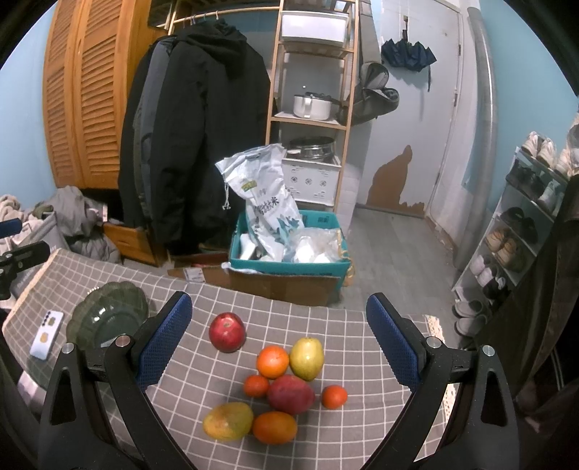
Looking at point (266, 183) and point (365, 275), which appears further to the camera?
point (365, 275)

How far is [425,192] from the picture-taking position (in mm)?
1556

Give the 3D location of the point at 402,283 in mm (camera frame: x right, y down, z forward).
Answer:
(658, 268, 1047)

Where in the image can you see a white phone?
(46, 334)

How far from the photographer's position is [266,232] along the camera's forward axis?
2.243 feet

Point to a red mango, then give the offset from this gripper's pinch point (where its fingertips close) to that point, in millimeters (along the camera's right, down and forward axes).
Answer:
[290,394], offset (15, 201, 139)

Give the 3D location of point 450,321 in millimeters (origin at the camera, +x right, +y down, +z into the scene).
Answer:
(865, 443, 822)

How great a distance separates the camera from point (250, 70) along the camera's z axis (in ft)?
2.34

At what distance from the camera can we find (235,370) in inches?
13.66

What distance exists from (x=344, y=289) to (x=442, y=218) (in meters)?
1.18

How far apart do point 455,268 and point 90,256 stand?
2120 mm

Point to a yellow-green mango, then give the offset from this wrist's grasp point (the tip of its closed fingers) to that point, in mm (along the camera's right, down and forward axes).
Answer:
(307, 358), offset (44, 171, 200)

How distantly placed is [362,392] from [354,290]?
28.34 inches

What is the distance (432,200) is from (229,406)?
1.97 meters

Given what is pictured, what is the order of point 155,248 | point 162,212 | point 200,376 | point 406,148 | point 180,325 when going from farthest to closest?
point 406,148 → point 155,248 → point 162,212 → point 200,376 → point 180,325

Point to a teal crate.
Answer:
[290,260]

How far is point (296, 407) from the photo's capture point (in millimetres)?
259

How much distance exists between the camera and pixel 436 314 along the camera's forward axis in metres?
0.86

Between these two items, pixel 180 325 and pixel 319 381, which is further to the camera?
pixel 319 381

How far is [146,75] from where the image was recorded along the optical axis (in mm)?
504

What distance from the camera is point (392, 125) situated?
1.31m

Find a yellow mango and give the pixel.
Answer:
(228, 421)

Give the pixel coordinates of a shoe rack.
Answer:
(521, 231)
